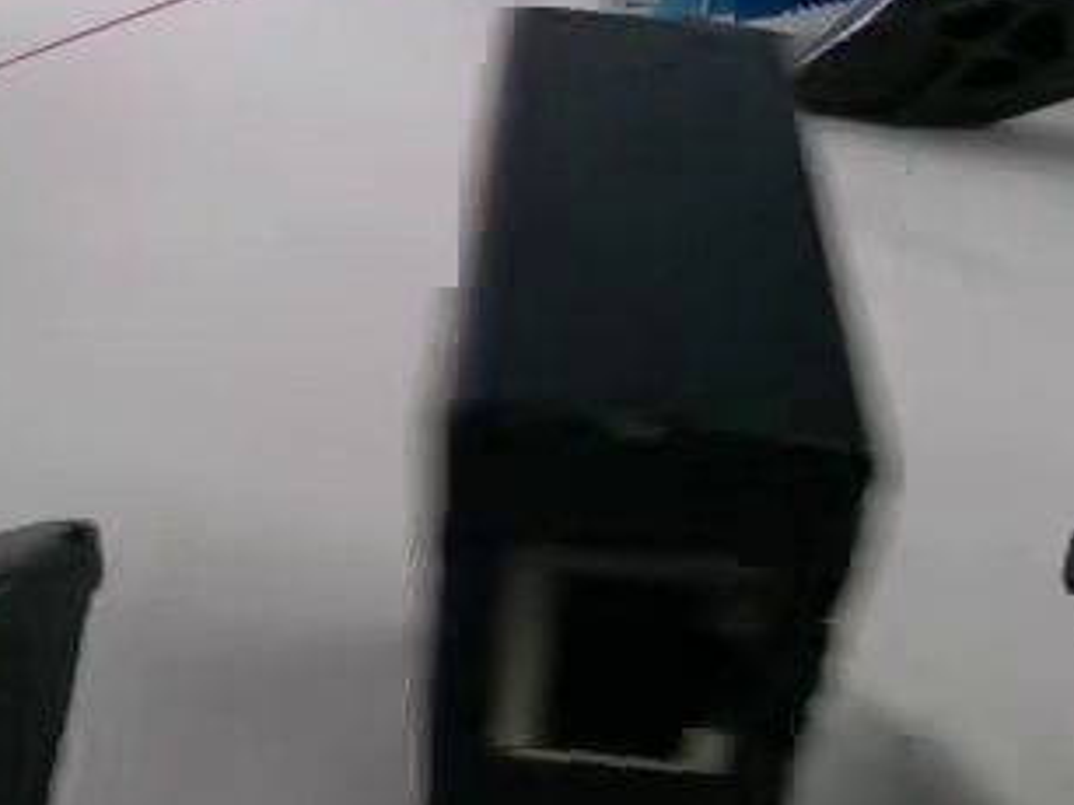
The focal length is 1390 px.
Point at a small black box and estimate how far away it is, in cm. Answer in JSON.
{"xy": [638, 488], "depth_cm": 6.8}
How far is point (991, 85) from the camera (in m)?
0.196
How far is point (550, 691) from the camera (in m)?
0.074
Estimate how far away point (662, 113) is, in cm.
9.3
